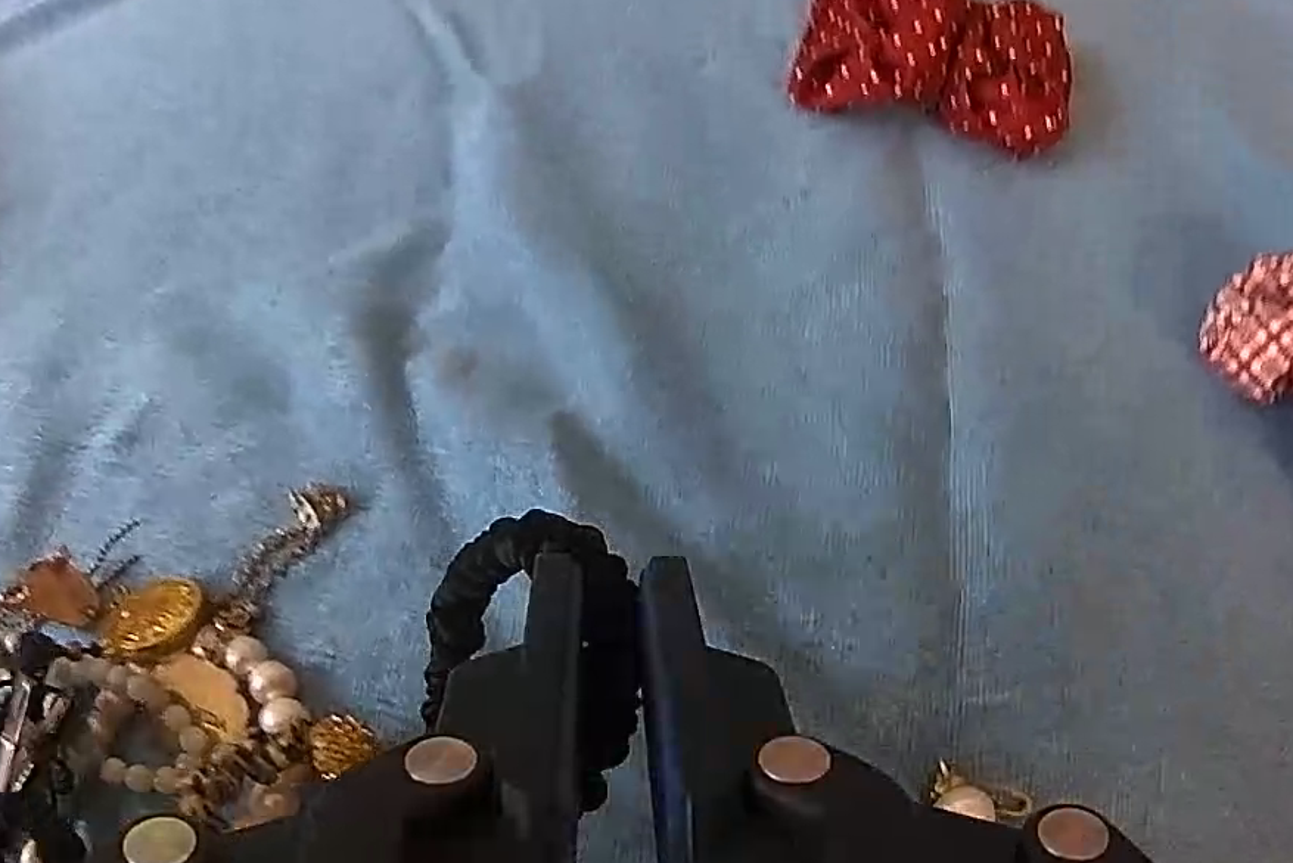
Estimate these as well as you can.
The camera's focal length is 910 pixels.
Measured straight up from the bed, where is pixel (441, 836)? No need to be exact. 83 millimeters.
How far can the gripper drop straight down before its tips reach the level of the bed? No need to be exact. 45 millimeters.
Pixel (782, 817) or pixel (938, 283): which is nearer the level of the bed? Pixel (938, 283).
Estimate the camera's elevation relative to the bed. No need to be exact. 166 millimeters.
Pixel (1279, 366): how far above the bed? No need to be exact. 23 millimeters.
